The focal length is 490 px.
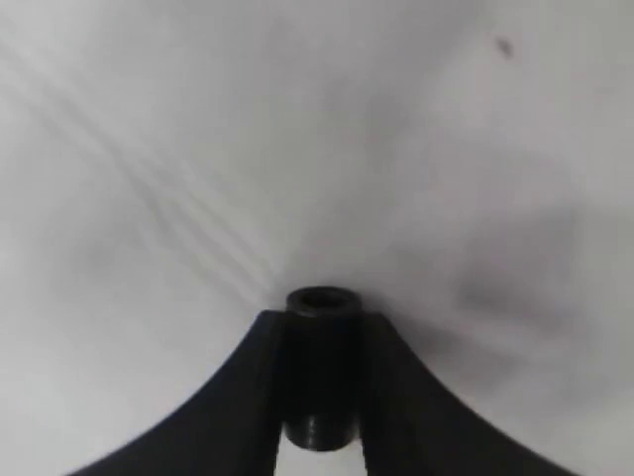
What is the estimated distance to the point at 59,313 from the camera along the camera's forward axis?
137 millimetres

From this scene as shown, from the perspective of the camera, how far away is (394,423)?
74mm

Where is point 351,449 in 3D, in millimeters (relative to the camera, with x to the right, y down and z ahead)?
(9, 65, 137)

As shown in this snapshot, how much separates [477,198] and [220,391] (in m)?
0.076

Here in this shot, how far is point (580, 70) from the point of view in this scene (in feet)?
0.368

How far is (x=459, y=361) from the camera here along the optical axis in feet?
0.427

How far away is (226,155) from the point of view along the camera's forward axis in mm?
124

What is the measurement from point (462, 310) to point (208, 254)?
0.068 m

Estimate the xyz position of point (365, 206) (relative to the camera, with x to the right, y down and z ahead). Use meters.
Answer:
(0.012, -0.003, 0.124)

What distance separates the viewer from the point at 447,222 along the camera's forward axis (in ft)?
0.402

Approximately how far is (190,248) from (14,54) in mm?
66

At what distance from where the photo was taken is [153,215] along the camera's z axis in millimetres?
129

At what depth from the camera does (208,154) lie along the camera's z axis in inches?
4.91

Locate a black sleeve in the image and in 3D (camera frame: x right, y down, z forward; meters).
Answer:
(322, 381), at (0.001, 0.035, 0.105)

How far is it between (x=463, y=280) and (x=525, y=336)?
22 millimetres
